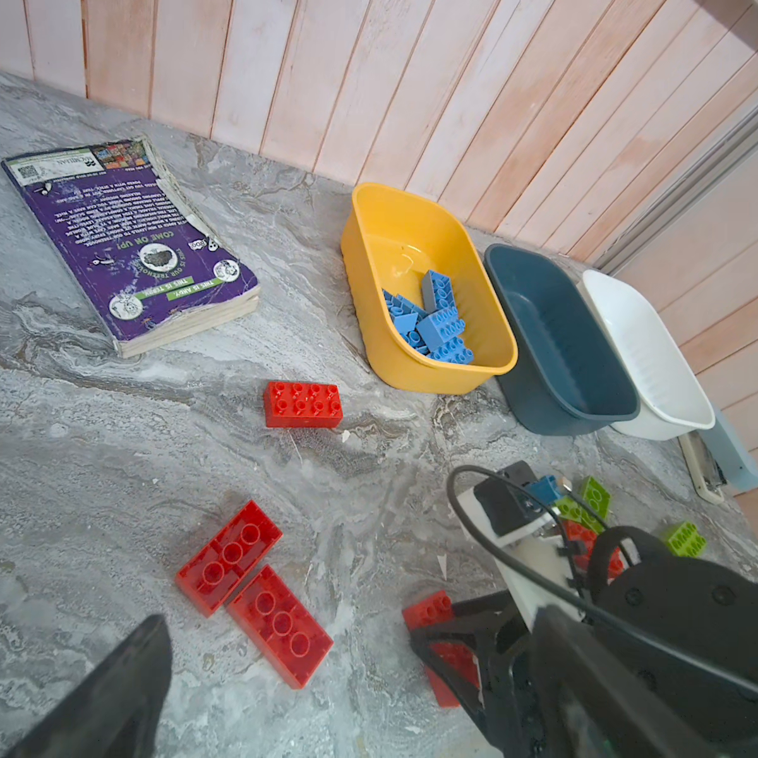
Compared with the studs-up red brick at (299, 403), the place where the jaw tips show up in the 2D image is lower.
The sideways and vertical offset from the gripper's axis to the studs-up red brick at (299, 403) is 4 cm to the left and 8 cm down.
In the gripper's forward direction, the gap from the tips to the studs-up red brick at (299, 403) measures 25 cm.
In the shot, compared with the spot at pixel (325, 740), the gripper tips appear higher.
